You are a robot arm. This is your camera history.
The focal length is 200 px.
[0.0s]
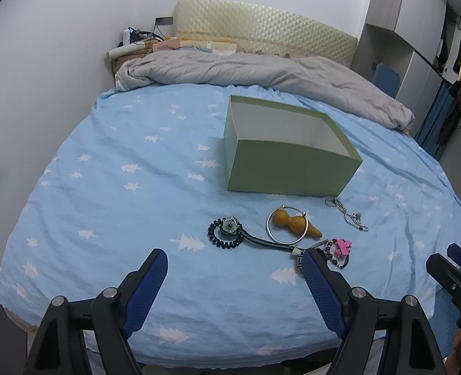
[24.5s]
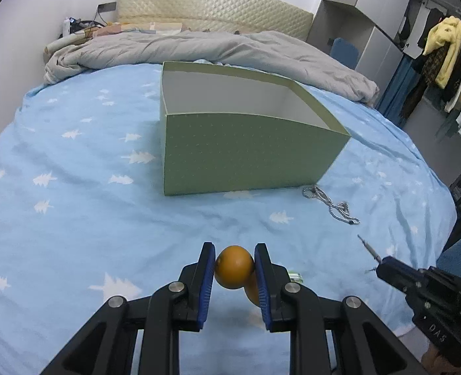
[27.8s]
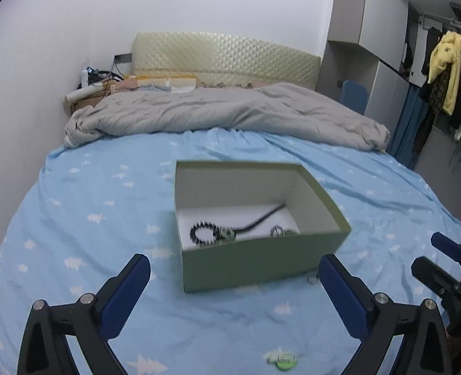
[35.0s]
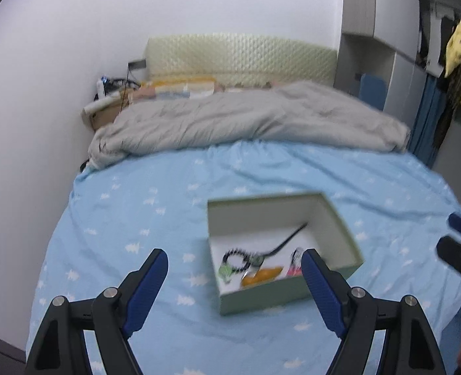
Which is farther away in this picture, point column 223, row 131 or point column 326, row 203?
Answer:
point column 223, row 131
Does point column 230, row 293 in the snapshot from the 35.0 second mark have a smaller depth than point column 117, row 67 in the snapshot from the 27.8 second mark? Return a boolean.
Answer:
true
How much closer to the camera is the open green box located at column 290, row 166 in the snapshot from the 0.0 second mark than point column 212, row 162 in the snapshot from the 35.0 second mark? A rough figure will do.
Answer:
332 millimeters
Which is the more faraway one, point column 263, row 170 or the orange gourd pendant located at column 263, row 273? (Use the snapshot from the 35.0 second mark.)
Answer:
point column 263, row 170
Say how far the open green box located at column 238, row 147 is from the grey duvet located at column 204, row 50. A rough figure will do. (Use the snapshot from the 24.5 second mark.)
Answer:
approximately 603 millimeters
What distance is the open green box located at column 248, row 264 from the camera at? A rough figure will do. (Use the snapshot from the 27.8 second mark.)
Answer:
approximately 241 millimeters
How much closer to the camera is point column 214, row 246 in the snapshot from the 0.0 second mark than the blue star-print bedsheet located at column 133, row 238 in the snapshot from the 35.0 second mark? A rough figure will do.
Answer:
136 millimeters
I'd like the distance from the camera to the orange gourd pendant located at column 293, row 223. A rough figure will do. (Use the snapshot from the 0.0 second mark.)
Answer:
approximately 306 millimeters
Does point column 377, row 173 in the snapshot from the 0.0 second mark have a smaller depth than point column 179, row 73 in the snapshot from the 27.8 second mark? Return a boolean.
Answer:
true
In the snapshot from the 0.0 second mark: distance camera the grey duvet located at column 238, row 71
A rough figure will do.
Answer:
approximately 737 millimeters
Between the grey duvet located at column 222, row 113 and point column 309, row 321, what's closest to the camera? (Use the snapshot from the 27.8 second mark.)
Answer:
point column 309, row 321
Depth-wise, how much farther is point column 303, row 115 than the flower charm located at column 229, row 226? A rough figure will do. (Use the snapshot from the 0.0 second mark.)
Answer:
approximately 142 millimeters
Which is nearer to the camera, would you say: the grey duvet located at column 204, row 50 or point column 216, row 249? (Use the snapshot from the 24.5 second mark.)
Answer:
point column 216, row 249
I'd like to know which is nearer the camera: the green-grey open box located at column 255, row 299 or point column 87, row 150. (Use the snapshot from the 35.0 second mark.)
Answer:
the green-grey open box located at column 255, row 299
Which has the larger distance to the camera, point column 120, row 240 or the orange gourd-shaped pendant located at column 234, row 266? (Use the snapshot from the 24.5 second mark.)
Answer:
point column 120, row 240
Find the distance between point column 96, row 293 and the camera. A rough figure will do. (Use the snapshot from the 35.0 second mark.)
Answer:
approximately 298 millimeters
